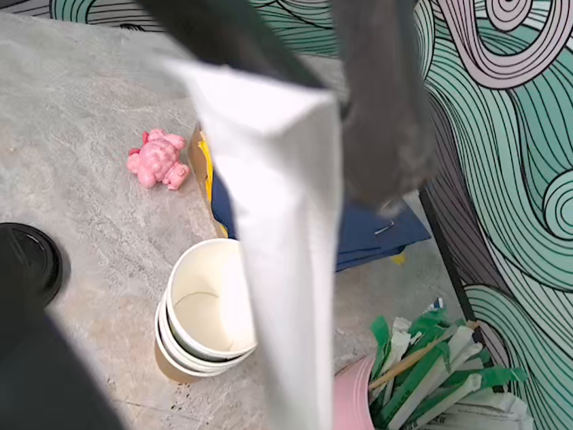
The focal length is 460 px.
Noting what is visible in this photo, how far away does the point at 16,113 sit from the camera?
541mm

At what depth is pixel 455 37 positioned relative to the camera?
727 mm

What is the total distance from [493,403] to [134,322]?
0.35 metres

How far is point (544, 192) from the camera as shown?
602 mm

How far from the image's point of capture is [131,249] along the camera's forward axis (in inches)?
20.37

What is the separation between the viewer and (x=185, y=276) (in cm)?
35.0

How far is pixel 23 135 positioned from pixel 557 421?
0.74 metres

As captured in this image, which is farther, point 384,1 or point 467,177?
point 467,177

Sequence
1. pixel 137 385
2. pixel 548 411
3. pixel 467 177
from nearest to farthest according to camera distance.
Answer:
pixel 137 385
pixel 548 411
pixel 467 177

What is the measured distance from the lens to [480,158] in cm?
68.9

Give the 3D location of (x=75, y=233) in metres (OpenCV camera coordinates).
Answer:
(-0.226, 0.020, 0.503)

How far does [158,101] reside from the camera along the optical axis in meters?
0.63

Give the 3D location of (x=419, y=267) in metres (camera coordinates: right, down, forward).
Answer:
(0.199, 0.074, 0.673)

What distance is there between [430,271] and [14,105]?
0.58m

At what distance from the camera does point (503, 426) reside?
34.8 cm

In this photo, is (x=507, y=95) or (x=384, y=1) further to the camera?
(x=507, y=95)

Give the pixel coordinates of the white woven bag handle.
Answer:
(293, 278)

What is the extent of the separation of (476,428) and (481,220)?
0.39m
